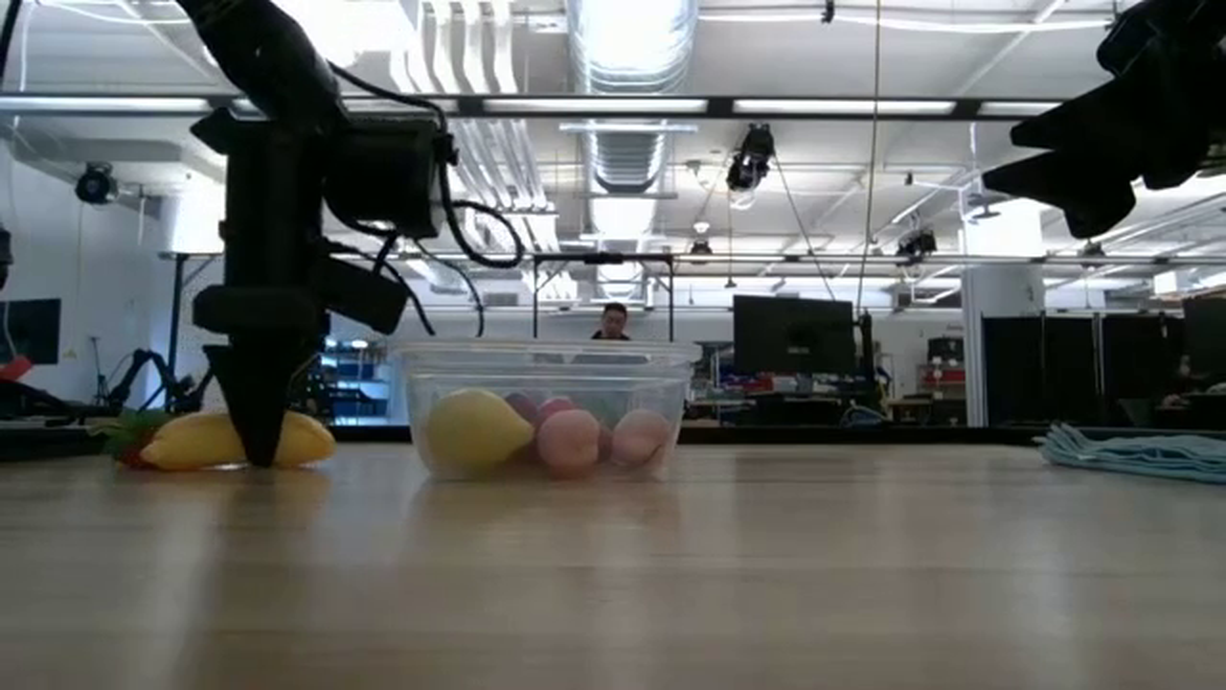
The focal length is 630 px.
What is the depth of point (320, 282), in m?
0.389
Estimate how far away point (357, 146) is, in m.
0.392
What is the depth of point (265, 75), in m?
0.378
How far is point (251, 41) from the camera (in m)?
0.380
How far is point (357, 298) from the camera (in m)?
0.401
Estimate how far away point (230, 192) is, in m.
0.385
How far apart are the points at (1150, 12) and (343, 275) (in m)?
0.519
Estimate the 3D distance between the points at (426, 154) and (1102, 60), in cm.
45.3
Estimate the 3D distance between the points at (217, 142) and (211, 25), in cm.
6.9
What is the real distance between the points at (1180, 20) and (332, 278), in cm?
49.6
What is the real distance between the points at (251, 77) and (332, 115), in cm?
5.1
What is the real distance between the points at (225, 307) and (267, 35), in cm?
18.5
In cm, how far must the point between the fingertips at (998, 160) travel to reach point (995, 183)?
2.4
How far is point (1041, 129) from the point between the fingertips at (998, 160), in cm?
3.3
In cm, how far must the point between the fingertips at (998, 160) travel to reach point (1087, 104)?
5.2
